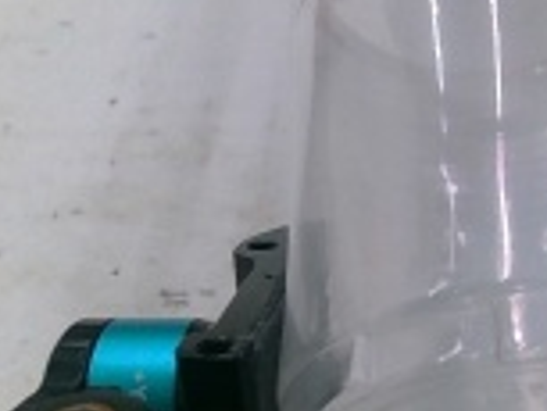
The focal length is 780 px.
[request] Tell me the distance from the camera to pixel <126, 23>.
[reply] The camera depth at pixel <126, 23> is 313 mm.
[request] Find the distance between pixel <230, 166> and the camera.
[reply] Pixel <230, 166> appears at a camera distance of 267 mm.
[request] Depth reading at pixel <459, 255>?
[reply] In camera coordinates, pixel <459, 255> has a depth of 75 mm.
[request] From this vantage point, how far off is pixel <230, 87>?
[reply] From the viewpoint of this photo, pixel <230, 87> is 287 mm away.
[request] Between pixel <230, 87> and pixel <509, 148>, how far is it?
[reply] The vector from pixel <509, 148> to pixel <230, 87> has a length of 216 mm.
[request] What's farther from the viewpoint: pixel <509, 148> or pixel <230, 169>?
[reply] Given pixel <509, 148> and pixel <230, 169>, the farther one from the lens is pixel <230, 169>.
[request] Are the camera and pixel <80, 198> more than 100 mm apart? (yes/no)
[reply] Yes.
